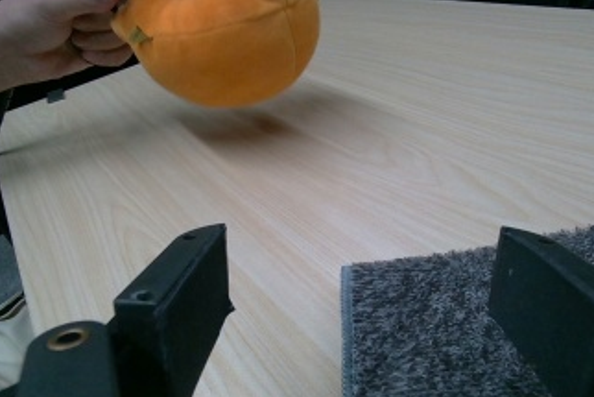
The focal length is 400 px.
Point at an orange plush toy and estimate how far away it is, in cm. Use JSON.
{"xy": [224, 48], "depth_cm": 27.0}
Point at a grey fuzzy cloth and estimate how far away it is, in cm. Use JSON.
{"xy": [439, 381], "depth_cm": 14.2}
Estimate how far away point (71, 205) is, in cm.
31.1
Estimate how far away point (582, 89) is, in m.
0.32
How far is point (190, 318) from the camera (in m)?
0.07
